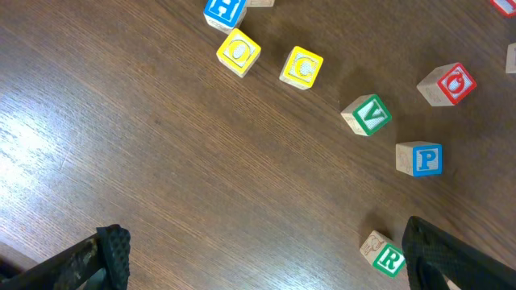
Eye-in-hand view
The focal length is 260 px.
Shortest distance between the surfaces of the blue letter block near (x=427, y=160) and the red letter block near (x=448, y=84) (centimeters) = 4.0cm
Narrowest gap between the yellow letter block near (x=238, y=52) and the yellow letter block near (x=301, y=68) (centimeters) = 2.5cm
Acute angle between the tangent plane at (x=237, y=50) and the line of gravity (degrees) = 90 deg
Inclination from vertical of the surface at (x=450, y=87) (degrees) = 89 deg
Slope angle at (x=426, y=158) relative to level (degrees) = 1 deg
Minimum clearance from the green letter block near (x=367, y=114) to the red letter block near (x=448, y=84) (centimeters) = 5.1cm
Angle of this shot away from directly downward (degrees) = 7 deg
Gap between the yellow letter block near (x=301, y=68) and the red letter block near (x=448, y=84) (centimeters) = 10.9cm
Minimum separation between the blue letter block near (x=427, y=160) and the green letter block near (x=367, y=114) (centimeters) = 3.9cm
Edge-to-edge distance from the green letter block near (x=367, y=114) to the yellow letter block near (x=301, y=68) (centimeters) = 4.3cm
